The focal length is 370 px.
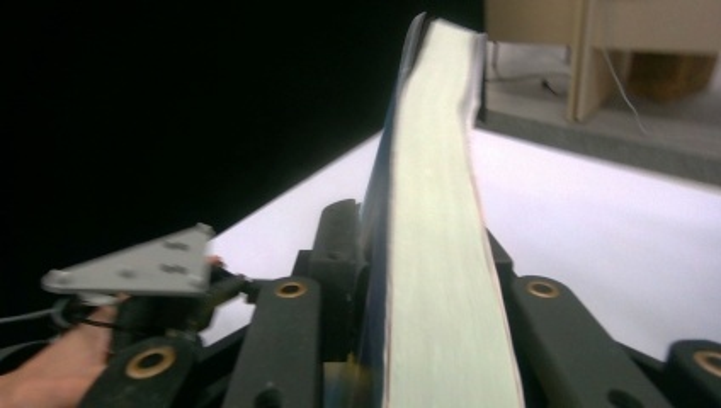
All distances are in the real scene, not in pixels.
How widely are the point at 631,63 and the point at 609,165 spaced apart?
1626 millimetres

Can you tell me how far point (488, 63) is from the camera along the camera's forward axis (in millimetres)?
2333

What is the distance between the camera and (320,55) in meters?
1.319

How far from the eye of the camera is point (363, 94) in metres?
1.493

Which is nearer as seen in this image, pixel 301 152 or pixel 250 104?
pixel 250 104

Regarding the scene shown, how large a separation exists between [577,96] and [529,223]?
58.14 inches

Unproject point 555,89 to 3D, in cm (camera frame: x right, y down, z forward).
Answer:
(99.8, -58.8, 187.9)

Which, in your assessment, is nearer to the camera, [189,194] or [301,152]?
[189,194]

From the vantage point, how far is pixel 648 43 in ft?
4.144

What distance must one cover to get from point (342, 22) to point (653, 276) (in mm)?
1283

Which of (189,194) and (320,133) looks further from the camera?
(320,133)

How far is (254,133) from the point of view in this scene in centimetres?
126.3

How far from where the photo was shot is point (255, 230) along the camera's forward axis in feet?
1.622

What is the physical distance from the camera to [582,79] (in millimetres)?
1502

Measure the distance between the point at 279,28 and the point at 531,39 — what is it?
1.068m

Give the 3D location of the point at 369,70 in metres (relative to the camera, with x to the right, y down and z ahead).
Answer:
(0.039, -0.531, 1.465)

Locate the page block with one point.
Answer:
(434, 255)

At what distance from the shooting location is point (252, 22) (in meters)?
1.140
